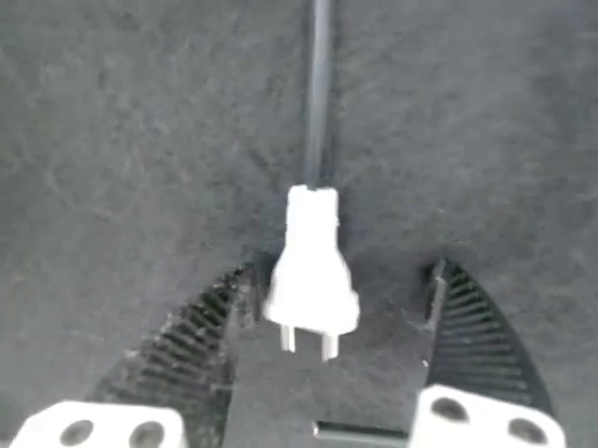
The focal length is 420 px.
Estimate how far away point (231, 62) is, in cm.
10.3
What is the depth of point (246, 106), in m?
0.108
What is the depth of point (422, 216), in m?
0.118
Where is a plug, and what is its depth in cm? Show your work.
Position in the image: (312, 298)
Edge pixels: (277, 263), (351, 279)
Span in the image = √((351 - 277)² + (279 - 263)²) = 76 px
Physical span ≈ 2.2 cm
Depth = focal length × physical span / span in the image = 420 × 2.2 / 76 = 12.2 cm
